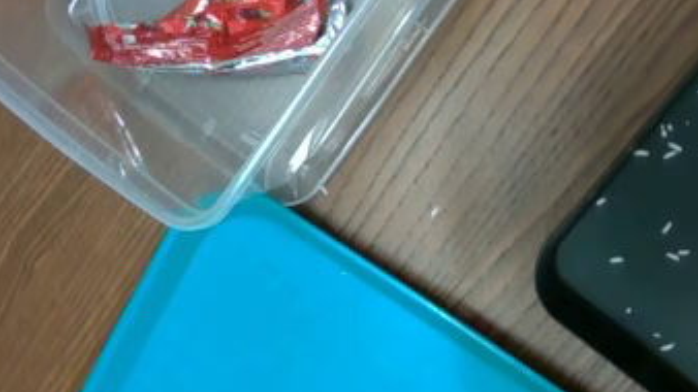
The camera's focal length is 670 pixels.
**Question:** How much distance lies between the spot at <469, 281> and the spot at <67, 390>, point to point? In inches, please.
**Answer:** It comes to 10.0 inches.

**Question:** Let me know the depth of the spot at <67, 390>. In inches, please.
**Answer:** It's about 16.1 inches away.

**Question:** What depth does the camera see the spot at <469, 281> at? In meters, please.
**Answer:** Around 0.336 meters.

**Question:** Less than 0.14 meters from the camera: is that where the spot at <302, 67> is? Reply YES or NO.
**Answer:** NO

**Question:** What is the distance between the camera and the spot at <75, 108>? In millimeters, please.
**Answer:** 302 millimeters, roughly.

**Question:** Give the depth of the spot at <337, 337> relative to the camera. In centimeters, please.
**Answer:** Its depth is about 35.5 centimeters.

